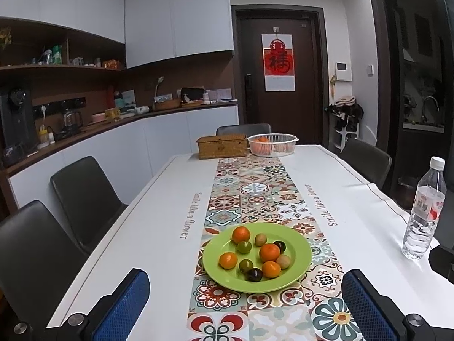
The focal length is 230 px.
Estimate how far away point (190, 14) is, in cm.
155.2
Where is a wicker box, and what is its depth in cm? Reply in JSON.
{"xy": [225, 145], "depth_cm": 118.2}
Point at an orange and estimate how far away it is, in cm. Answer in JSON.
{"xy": [270, 252], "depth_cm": 44.8}
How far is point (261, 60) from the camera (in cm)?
221.5
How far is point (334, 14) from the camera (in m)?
1.796
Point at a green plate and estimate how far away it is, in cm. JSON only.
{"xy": [297, 247], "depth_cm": 48.4}
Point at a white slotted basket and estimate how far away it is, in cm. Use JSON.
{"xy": [281, 143], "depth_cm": 111.9}
